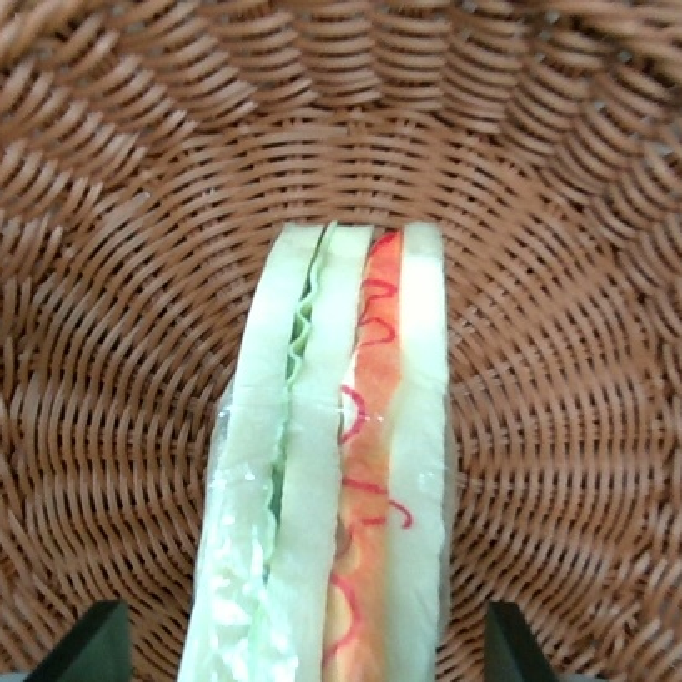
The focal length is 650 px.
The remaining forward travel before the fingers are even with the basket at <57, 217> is five centimetres.
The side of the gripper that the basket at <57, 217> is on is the left.
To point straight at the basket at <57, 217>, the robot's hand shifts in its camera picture up.
